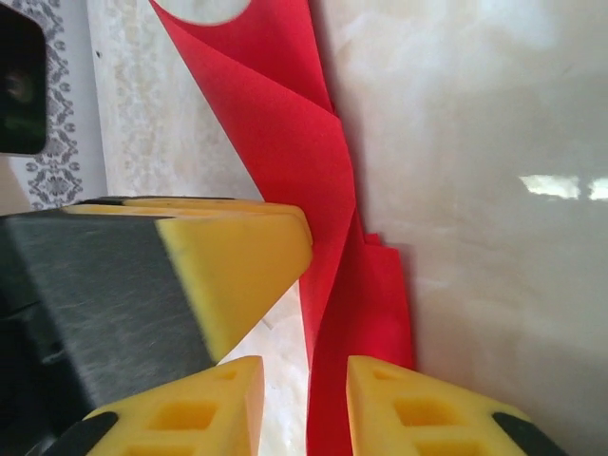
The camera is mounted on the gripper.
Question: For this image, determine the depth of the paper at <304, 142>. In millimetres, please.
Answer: Its depth is about 115 millimetres.

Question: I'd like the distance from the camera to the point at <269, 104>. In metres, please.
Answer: Around 0.123 metres.

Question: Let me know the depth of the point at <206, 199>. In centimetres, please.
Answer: That's 13.5 centimetres.

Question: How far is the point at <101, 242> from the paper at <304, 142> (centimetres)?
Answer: Around 6.3 centimetres.

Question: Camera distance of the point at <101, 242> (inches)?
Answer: Somewhere near 3.3 inches.

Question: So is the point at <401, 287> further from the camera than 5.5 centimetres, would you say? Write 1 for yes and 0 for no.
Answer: 1

